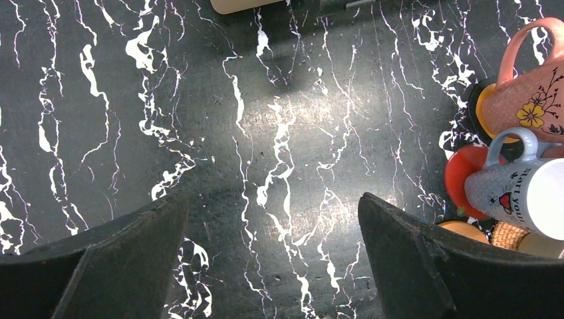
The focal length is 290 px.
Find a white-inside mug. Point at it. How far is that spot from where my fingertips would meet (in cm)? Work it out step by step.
Where the fingertips would meet: at (272, 196), depth ≈ 14.9 cm
White-inside mug: at (513, 191), depth ≈ 24.7 cm
Ahead = object depth − fingertip depth = 24.7 − 14.9 = 9.8 cm
Right of the fingertips ≈ 20.8 cm
Down from the fingertips ≈ 0.7 cm
Straight-line distance = √(ahead² + right² + down²) = √(9.8² + 20.8² + 0.7²) = 23.0 cm
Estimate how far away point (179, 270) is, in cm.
29.9
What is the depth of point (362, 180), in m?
0.316
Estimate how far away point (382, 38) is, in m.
0.315
